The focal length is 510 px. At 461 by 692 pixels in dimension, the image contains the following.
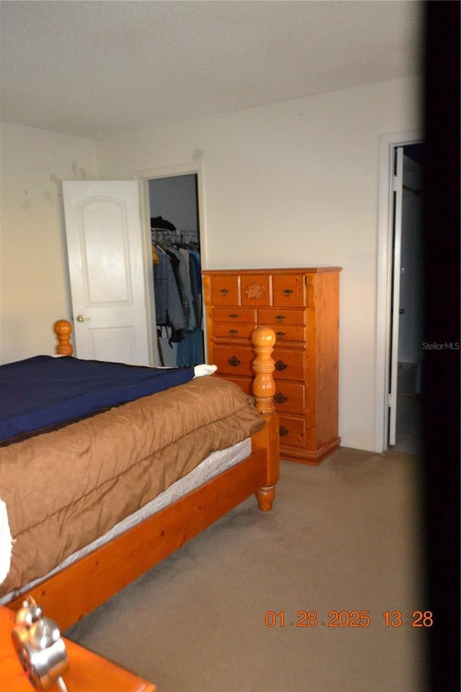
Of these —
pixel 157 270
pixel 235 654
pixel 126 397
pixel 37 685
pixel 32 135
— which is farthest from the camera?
pixel 157 270

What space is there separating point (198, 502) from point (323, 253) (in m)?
2.06

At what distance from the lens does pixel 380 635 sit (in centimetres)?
183

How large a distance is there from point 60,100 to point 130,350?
1967 millimetres

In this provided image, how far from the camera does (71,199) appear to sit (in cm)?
416

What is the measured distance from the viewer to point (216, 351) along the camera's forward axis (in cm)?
365

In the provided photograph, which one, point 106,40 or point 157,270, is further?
point 157,270

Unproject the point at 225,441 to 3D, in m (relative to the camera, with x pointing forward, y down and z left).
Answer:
(2.32, 0.43, 0.02)

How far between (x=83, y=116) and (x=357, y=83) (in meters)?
1.96

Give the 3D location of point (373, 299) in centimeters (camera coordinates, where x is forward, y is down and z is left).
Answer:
(343, -31, -96)

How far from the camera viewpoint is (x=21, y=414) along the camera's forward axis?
6.52 ft

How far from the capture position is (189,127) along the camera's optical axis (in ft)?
13.0

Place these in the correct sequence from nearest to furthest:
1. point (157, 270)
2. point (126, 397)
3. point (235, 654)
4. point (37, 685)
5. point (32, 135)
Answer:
point (37, 685), point (235, 654), point (126, 397), point (32, 135), point (157, 270)

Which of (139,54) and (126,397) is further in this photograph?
(139,54)

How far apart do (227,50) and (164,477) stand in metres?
2.18

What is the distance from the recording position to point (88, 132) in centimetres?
425

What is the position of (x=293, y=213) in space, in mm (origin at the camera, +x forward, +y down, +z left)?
(3646, -942, -448)

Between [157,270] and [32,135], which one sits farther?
[157,270]

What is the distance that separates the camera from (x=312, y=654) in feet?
5.75

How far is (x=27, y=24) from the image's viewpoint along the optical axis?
2342mm

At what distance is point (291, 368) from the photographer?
11.0 ft

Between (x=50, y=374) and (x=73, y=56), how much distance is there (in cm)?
169

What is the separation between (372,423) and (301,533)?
1280mm
